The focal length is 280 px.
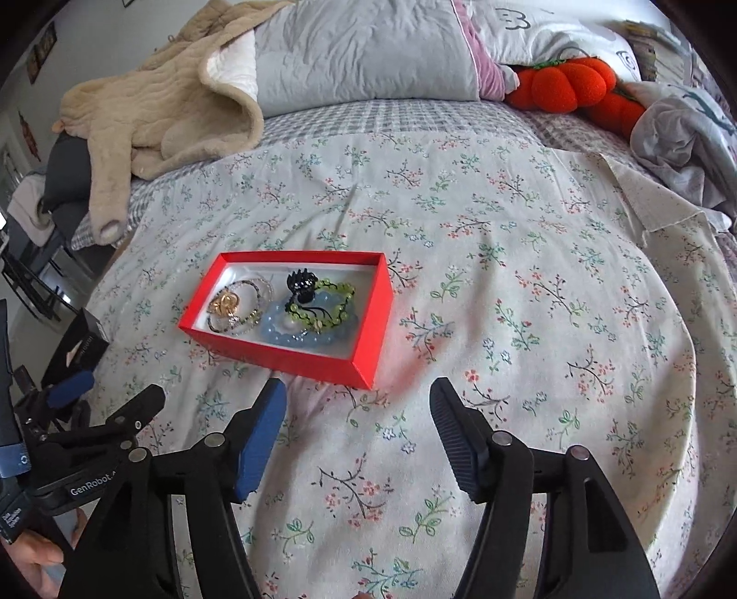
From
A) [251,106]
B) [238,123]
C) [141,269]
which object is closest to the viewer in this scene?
[141,269]

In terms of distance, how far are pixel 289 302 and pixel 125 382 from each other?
0.861 feet

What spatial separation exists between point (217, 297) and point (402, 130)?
15.58 inches

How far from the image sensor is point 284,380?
238 mm

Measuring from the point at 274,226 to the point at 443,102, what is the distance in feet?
1.752

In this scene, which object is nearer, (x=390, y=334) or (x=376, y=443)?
(x=376, y=443)

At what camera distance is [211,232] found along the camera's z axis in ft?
1.317

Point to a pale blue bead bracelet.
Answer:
(295, 338)

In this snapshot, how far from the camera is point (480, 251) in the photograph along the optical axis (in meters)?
0.272

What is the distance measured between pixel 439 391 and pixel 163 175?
2.939 ft

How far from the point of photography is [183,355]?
10.53 inches

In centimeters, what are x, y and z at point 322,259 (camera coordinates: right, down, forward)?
(-3.3, -4.4, 23.9)

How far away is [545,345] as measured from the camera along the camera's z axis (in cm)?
20.3

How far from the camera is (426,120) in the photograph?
1.429 feet

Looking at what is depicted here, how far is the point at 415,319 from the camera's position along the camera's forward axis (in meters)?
0.244

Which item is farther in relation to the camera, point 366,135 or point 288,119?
point 288,119

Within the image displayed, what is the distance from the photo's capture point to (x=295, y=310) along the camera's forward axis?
0.707ft

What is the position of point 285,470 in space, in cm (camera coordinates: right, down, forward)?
(-5.8, 12.3, 18.8)
